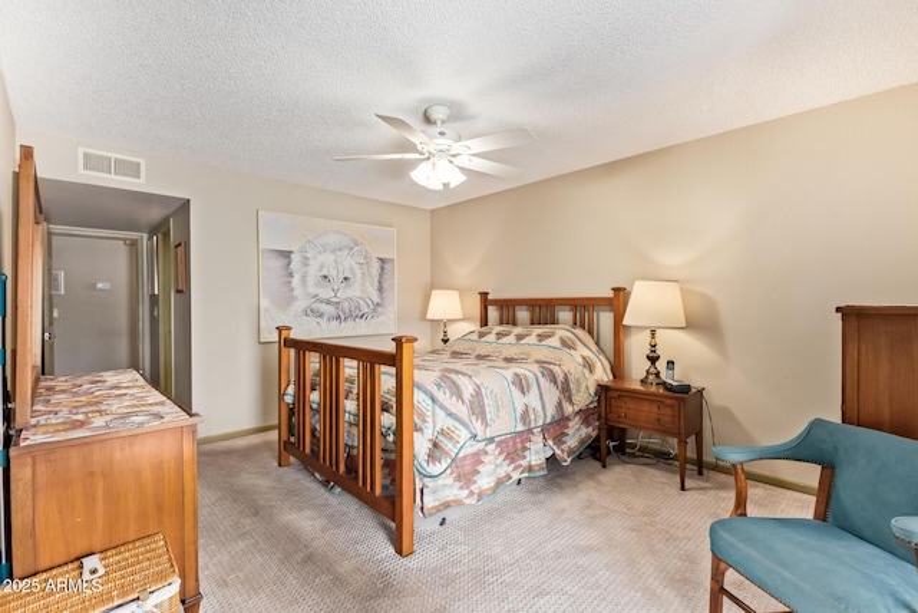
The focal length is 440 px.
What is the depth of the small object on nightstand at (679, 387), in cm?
285.0
